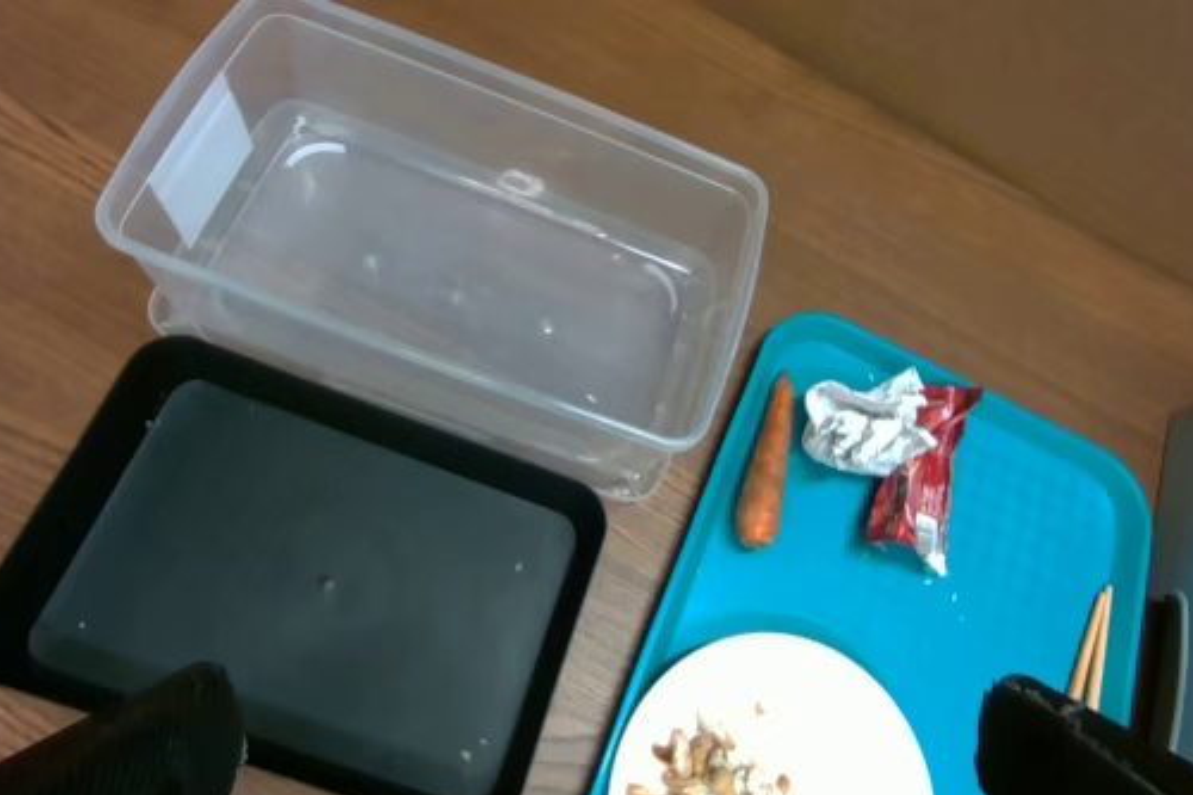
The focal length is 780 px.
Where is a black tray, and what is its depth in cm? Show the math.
Pixel: (385, 636)
Opposite edges: (46, 495), (561, 663)
Apparent size = sqrt((561 - 46)**2 + (663 - 495)**2) = 542 px
Physical size ~ 27.5 cm
Distance from the camera = focal length * physical size / apparent size = 780 * 27.5 / 542 = 39.6 cm
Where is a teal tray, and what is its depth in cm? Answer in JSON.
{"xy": [979, 624], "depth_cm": 50.3}
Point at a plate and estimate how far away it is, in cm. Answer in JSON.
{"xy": [810, 715], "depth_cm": 45.3}
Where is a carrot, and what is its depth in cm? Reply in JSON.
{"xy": [762, 497], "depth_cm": 47.3}
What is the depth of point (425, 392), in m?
0.44
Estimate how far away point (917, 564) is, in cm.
50.7
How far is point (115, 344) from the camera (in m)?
0.44
